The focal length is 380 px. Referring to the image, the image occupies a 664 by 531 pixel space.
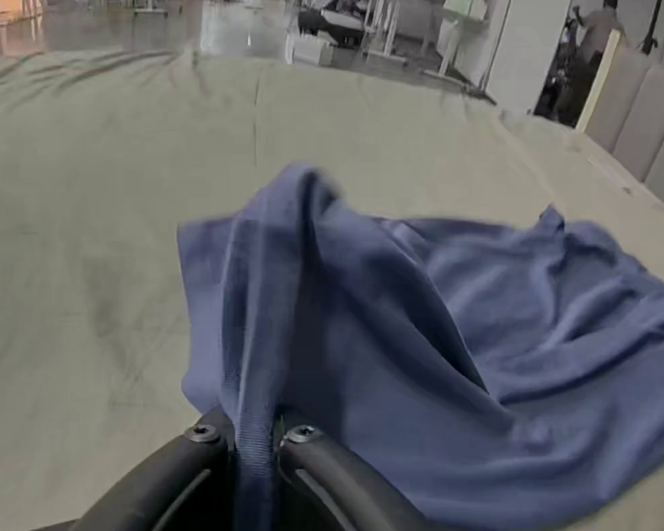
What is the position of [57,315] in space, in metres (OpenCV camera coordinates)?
(-0.193, 0.040, 0.223)

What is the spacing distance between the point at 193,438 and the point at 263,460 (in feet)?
0.061

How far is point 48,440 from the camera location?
0.164 m

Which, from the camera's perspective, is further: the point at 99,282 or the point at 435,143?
the point at 435,143

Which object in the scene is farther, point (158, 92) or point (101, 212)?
point (158, 92)

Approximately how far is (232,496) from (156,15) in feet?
18.303

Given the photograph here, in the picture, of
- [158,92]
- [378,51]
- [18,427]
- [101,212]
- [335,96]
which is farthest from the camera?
[378,51]

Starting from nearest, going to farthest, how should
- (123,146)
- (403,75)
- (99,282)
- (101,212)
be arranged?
(99,282), (101,212), (123,146), (403,75)

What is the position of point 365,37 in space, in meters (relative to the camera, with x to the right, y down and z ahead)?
(0.488, -2.573, 3.868)

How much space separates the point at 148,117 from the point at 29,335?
0.389 m

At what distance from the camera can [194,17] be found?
4.051m

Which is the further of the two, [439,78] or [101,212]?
[439,78]

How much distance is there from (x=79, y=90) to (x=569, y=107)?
16.211 feet

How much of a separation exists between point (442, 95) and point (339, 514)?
1047mm

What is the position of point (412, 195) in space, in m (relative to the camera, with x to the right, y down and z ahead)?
(0.103, -0.085, 0.469)

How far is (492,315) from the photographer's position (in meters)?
0.304

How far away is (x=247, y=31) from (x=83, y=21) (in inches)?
87.93

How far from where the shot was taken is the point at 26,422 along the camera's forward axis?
0.540ft

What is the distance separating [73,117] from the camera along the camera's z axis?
0.440m

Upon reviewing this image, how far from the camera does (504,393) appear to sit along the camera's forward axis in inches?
9.20

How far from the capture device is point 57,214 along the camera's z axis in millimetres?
292

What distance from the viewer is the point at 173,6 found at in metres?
4.547

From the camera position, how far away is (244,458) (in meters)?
0.087
